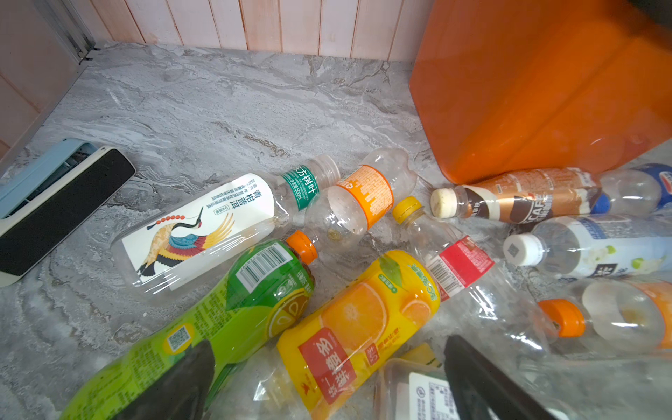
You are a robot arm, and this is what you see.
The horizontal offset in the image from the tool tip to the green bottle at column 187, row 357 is 48 millimeters left.
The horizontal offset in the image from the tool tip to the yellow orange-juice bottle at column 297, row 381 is 19 millimeters left.
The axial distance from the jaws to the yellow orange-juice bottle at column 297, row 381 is 28 millimeters.
